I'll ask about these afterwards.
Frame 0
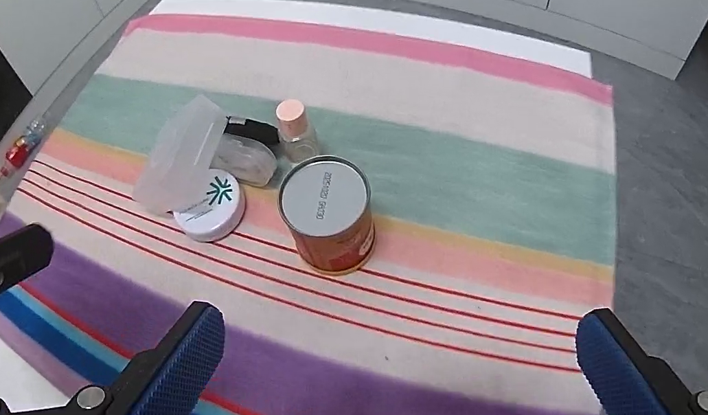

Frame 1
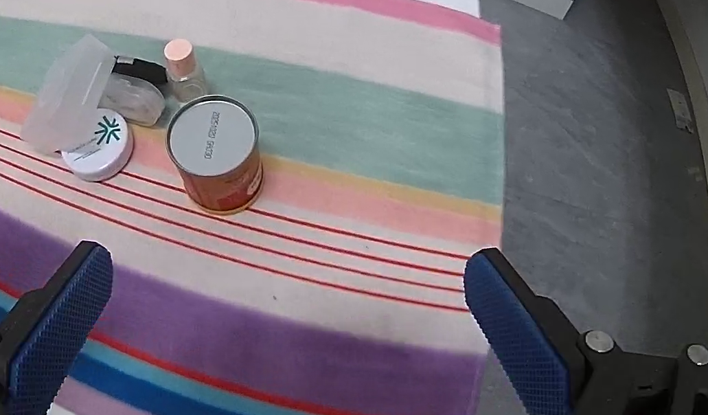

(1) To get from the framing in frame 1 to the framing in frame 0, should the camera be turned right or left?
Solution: left
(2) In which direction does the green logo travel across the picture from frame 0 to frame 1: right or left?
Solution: left
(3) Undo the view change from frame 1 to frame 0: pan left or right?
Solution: right
